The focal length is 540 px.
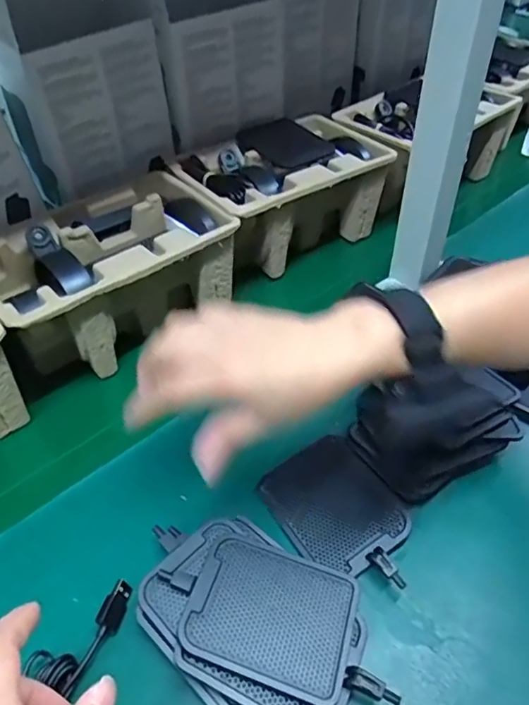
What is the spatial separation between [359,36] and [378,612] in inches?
29.41

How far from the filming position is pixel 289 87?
0.710m

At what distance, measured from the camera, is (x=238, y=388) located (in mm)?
316

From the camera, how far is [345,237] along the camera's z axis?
67.0 cm

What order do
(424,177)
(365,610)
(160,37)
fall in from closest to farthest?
(365,610) → (424,177) → (160,37)

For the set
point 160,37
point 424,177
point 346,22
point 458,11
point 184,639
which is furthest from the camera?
point 346,22

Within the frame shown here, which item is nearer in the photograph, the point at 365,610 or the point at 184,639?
the point at 184,639

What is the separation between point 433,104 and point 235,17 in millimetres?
259

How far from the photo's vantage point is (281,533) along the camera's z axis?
0.387 meters

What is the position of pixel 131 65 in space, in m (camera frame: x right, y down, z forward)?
(-0.139, -0.301, 0.562)

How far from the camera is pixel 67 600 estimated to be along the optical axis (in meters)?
0.358

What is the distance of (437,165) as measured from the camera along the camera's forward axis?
0.500m

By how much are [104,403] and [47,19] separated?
1.682 ft

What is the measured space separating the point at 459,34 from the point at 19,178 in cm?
42.8

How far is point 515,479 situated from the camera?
1.411 feet

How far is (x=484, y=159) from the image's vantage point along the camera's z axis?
0.762 m

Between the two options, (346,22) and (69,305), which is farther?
(346,22)

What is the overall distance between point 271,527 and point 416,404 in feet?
0.491

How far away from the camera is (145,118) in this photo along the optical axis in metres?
0.601

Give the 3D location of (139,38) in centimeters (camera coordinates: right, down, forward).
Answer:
(-12.9, -32.5, 55.5)

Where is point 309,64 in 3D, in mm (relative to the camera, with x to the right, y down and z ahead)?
(61, -394, 735)

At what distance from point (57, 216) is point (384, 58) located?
54.0 cm

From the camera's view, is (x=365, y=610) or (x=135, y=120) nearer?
(x=365, y=610)
